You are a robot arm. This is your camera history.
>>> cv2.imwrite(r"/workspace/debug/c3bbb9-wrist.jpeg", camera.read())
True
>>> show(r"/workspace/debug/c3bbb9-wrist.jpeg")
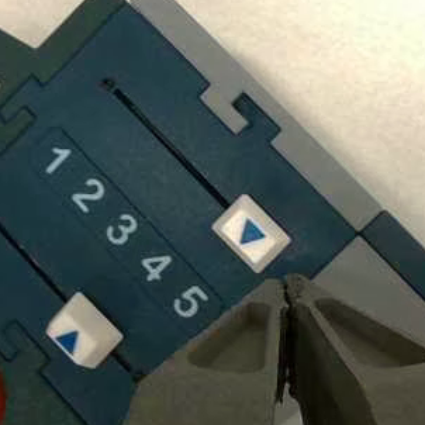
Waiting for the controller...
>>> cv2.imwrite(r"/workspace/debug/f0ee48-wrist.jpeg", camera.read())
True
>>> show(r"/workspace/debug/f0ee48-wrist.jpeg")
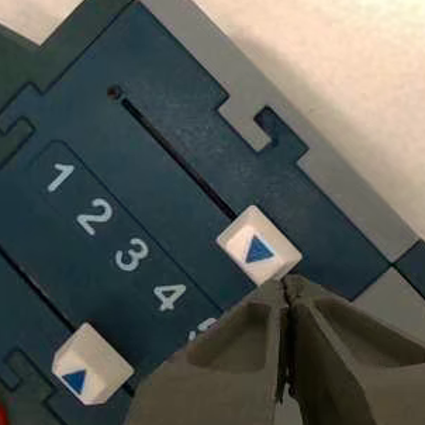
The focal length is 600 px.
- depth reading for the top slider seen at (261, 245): 6.1 inches
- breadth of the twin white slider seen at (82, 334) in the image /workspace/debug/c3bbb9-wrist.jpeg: 0.8 inches
